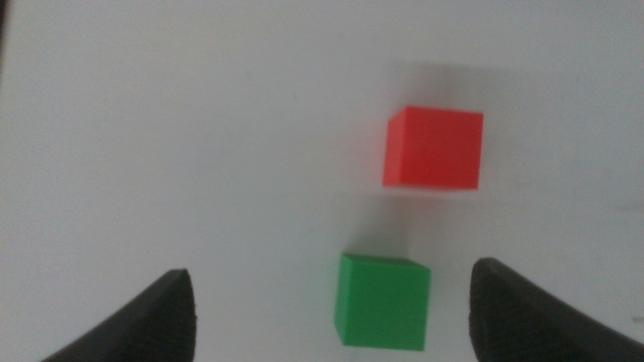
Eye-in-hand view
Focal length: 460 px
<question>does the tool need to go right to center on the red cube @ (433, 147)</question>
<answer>yes</answer>
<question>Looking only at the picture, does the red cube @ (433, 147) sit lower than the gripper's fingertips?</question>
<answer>no</answer>
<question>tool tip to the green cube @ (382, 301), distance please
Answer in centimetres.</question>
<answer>16 cm</answer>
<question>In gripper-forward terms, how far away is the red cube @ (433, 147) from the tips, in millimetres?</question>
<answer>170 mm</answer>
